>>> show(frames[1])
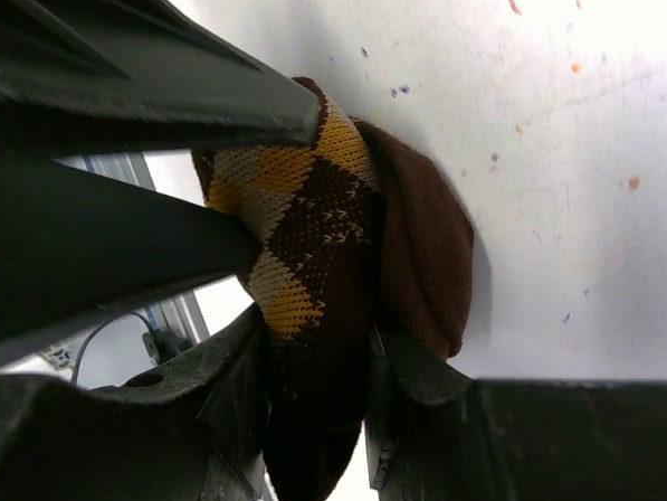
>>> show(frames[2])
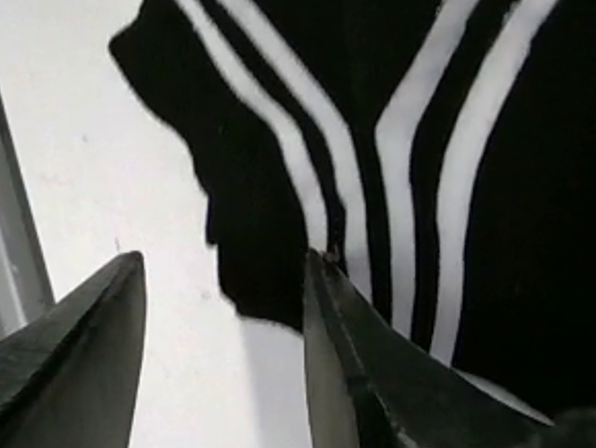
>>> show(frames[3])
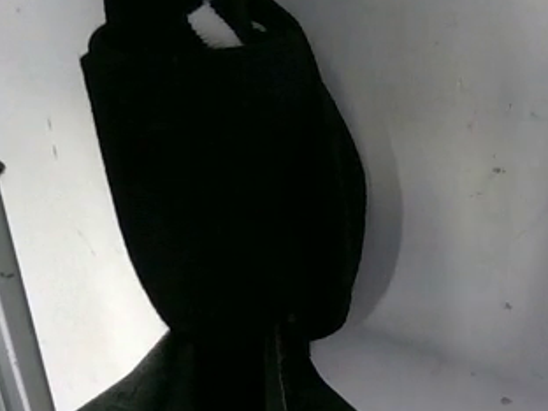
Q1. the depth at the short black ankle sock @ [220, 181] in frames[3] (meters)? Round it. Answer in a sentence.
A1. The camera is 0.12 meters from the short black ankle sock @ [220, 181] in frames[3].

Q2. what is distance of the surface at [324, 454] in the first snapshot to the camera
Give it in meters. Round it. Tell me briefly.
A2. 0.11 meters, roughly.

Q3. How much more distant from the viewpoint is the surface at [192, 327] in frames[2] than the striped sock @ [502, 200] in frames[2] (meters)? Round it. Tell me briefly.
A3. 0.07 meters farther.

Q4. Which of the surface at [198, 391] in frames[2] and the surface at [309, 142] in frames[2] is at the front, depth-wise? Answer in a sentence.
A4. The surface at [309, 142] in frames[2] is in front.

